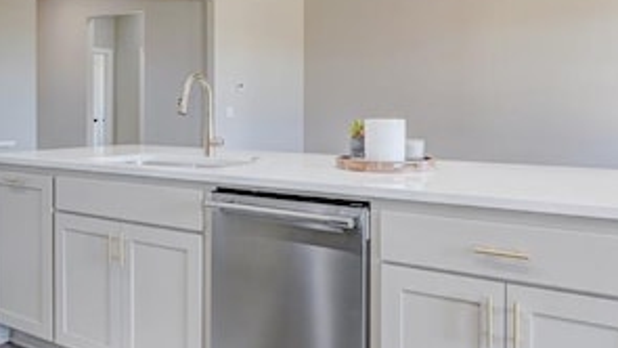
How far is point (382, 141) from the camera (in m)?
2.326
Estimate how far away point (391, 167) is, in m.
2.279
